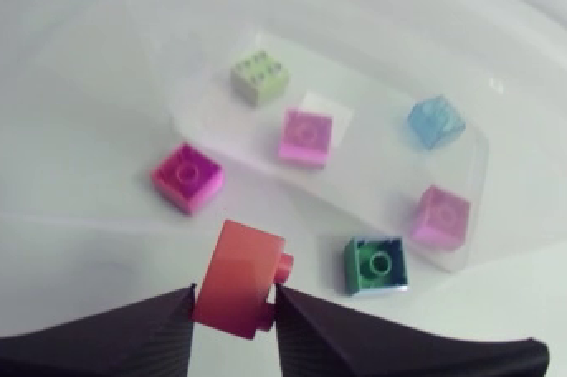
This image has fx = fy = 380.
the red brick at 242,278 real width	0.020 m
the magenta brick at 185,177 breadth	0.036 m
the dark green brick at 376,263 depth (from camera)	0.206 m
the red brick at 242,278 distance to camera	0.111 m
length estimate for the red brick at 242,278	0.033 m
the dark green brick at 376,263 / the container at 478,167 distance	0.135 m
